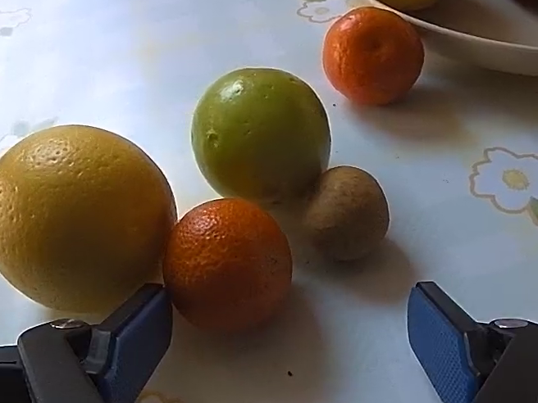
- If the arm picks up the green citrus and sets it down on the kiwi, is its sideways motion in the image leftward?
= no
- If the robot pushed the green citrus sideways toward the kiwi, would it push to the right or left, as seen by the camera?
= right
- Sliding a ruler held flat across the picture from its bottom edge upward, which of the kiwi or the green citrus does the ruler reach first?
= the kiwi
